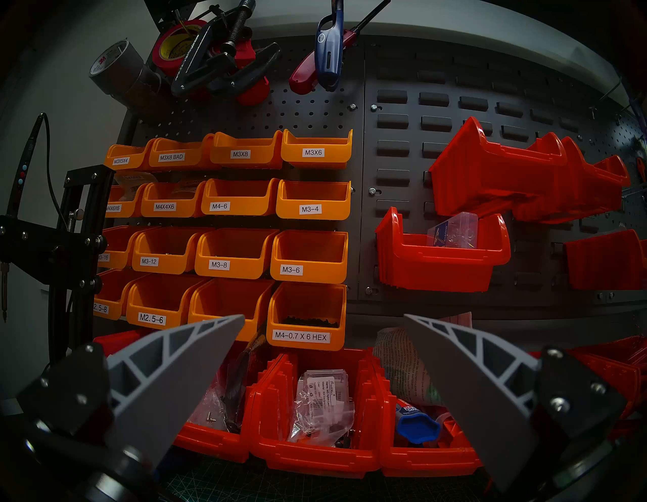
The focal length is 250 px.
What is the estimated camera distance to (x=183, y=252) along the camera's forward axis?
366 millimetres

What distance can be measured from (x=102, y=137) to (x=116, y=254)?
0.469 metres

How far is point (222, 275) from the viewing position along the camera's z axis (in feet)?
0.981

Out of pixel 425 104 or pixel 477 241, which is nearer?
pixel 477 241

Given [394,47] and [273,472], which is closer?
[273,472]

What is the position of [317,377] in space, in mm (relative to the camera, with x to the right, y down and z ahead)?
(-5, 137, 261)

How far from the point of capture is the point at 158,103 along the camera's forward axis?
0.399 metres

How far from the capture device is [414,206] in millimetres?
369

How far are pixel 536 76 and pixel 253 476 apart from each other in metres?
0.825

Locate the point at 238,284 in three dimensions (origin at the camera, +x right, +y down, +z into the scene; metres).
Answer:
(-0.114, 0.043, 0.328)

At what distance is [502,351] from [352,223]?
0.318 meters

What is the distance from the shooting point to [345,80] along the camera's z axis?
40.7 cm

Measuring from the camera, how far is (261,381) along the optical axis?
208 millimetres

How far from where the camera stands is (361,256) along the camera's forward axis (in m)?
0.368

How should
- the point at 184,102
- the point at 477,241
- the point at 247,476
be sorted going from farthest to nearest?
the point at 184,102
the point at 247,476
the point at 477,241

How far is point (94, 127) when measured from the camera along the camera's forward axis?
0.537m

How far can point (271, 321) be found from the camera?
286 millimetres

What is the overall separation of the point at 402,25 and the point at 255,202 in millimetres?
549

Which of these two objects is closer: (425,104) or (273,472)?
(273,472)

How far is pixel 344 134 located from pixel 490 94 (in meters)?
0.283

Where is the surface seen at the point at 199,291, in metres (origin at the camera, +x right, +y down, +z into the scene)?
(-0.160, 0.051, 0.311)

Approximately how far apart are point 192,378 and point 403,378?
0.834ft

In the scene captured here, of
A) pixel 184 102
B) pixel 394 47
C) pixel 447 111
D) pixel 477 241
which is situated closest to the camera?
pixel 477 241
